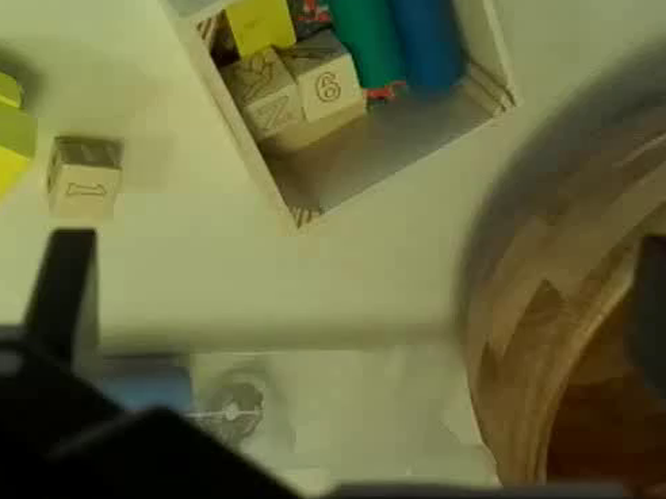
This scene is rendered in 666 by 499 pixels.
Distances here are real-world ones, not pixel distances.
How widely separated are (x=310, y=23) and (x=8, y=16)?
144 mm

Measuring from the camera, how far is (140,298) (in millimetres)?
553

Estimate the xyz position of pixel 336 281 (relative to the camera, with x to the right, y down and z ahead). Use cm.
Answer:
(0.1, 1.9, 59.9)

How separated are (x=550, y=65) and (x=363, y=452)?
285 millimetres

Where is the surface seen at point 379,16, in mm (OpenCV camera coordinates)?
(22, -110, 472)

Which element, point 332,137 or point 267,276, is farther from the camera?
point 267,276

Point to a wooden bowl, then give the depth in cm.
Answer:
(561,271), 47.9 cm

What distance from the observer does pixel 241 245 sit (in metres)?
0.56

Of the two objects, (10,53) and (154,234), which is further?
(154,234)

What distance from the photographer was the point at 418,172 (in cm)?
57.6

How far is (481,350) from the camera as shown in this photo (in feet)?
1.73

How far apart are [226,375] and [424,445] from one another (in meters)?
0.17

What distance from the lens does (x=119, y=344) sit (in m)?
0.56

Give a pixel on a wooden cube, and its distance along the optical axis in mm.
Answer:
(85, 179), 467 mm

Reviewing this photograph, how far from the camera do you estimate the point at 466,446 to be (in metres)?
0.72

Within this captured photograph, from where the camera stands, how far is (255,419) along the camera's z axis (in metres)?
0.59

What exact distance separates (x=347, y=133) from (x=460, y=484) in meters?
0.34

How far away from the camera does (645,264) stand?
167 millimetres

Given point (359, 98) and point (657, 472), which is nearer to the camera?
point (359, 98)
